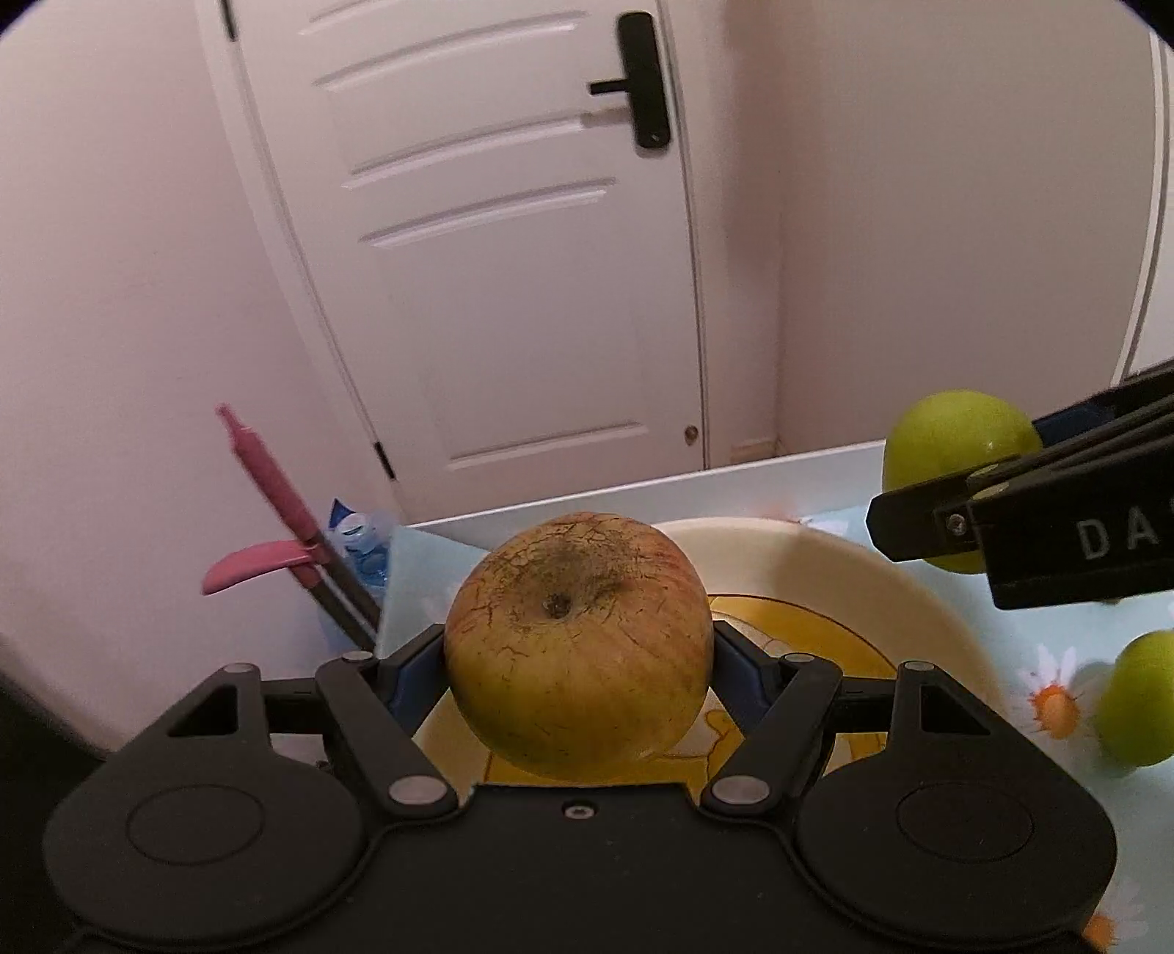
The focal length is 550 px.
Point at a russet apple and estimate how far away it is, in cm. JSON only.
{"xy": [578, 646], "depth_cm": 11.3}
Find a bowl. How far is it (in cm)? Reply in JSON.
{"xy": [844, 565], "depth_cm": 19.4}
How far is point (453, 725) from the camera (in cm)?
17.5
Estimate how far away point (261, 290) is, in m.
0.86
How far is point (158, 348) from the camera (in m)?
0.57
